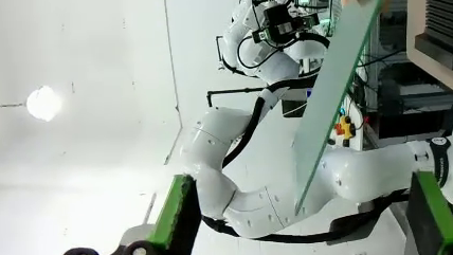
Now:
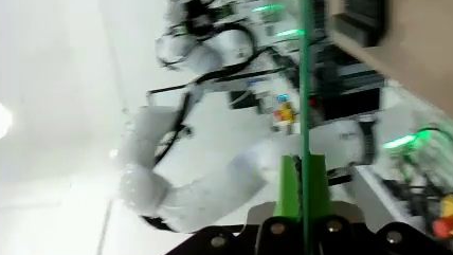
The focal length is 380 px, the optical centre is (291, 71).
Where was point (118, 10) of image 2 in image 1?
[179, 9]
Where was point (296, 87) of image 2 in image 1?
[357, 102]
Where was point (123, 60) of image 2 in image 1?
[180, 59]
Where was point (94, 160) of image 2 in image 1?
[141, 154]
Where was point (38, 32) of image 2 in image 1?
[97, 23]
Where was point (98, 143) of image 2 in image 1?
[147, 138]
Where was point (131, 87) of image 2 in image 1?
[186, 86]
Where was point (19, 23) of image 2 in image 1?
[78, 13]
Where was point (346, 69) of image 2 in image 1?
[406, 89]
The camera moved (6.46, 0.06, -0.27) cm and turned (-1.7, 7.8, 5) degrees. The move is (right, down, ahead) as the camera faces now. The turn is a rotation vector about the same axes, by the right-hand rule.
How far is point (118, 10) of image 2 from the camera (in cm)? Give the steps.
In image 1: (179, 9)
Lens distortion: too large to triangulate
Estimated depth ~ 465.9 cm
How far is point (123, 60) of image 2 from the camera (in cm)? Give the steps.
In image 1: (180, 59)
Lens distortion: too large to triangulate
Estimated depth ~ 487.8 cm
